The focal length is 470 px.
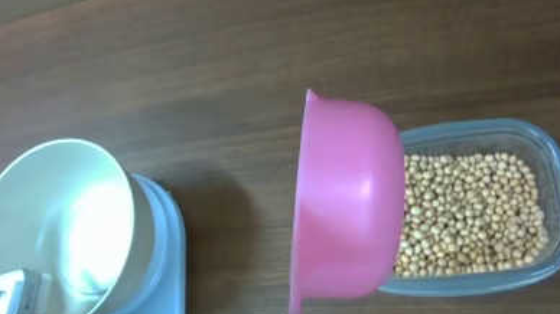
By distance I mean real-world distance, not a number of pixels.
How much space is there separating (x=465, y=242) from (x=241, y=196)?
0.213 metres

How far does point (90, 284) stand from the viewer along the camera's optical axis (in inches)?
17.27

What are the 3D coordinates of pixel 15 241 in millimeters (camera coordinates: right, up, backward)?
(-246, -79, -438)

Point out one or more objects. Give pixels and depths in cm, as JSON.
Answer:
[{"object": "beans", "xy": [472, 211], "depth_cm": 35.0}, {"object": "scale", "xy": [169, 275], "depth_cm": 43.0}, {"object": "scoop", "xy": [347, 198], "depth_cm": 9.4}, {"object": "bowl", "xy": [55, 228], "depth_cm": 46.1}]

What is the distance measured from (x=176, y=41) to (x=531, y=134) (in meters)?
0.393

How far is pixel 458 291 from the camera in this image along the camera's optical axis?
30.8cm

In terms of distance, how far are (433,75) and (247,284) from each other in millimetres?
260

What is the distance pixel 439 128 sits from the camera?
0.343 m

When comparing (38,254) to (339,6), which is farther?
(339,6)

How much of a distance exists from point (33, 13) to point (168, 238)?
0.412 meters

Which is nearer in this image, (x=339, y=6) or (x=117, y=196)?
(x=117, y=196)

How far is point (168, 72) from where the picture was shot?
0.540 m

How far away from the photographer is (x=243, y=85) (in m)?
0.501

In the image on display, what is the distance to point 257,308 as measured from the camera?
0.416 metres

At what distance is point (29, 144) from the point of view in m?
0.574

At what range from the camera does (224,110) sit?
0.499 metres

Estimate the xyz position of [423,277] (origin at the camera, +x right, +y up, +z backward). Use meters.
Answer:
(0.101, -0.085, -0.322)
